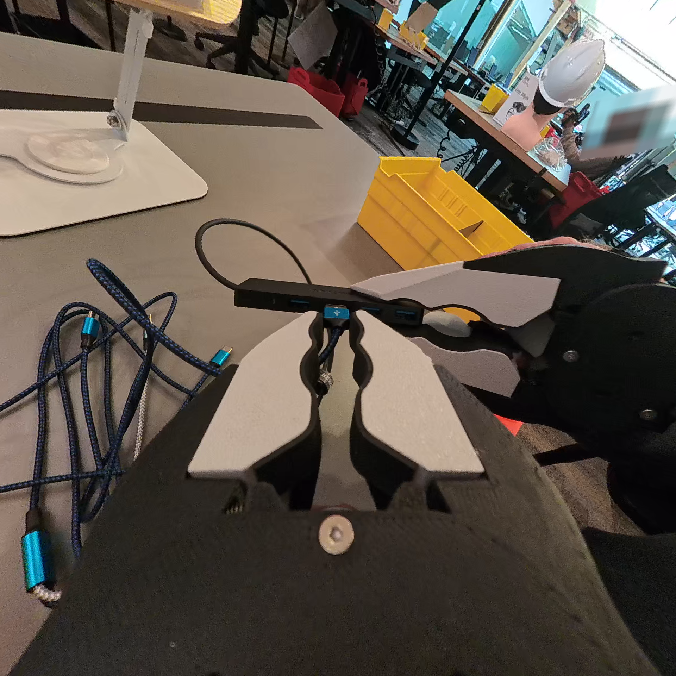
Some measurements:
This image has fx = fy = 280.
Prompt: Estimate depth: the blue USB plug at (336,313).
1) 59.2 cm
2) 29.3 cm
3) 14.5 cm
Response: 3

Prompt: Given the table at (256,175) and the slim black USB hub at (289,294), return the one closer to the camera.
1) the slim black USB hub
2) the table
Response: 1

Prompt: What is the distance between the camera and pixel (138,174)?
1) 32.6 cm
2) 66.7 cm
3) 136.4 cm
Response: 1

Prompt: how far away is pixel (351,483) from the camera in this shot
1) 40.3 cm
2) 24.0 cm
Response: 2

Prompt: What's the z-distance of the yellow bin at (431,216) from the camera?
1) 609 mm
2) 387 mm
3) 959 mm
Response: 2

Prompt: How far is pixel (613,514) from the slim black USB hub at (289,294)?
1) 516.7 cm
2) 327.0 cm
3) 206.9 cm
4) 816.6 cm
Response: 3

